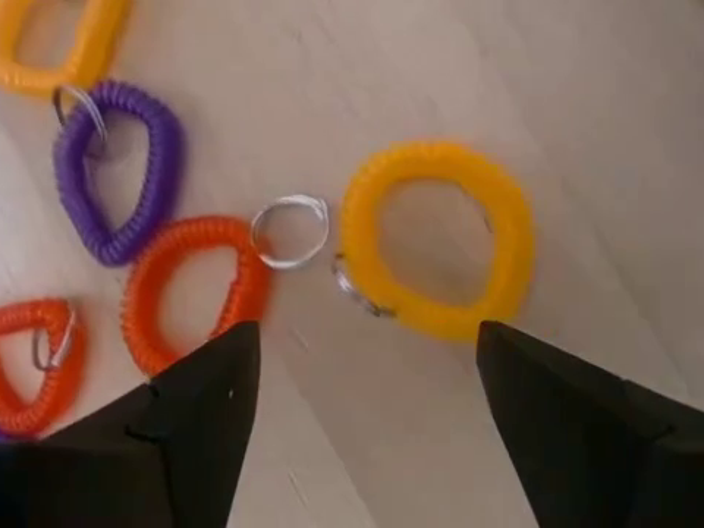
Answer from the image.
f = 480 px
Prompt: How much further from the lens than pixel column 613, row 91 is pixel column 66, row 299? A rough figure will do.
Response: roughly 36 mm

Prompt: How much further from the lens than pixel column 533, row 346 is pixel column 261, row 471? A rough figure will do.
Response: roughly 57 mm

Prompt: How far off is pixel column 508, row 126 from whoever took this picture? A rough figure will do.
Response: roughly 126 mm

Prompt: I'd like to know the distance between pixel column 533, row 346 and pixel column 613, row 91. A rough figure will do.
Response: roughly 72 mm

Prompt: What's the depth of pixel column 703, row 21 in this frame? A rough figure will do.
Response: roughly 115 mm

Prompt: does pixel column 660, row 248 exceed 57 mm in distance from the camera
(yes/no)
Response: yes

